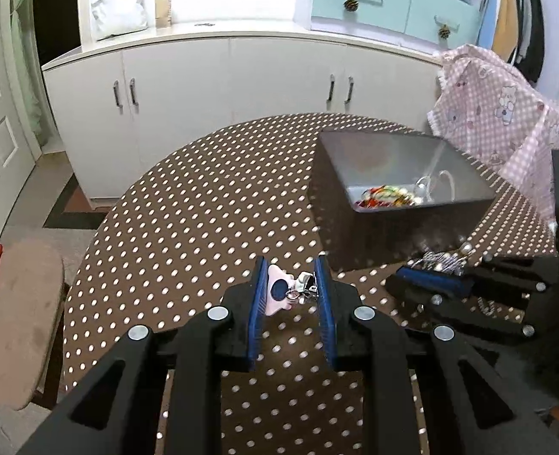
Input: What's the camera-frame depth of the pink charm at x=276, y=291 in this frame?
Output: about 4.6 inches
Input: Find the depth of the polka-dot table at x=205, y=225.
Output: about 8.5 inches
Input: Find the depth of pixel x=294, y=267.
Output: about 7.7 inches
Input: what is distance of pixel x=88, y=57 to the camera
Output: about 23.1 inches
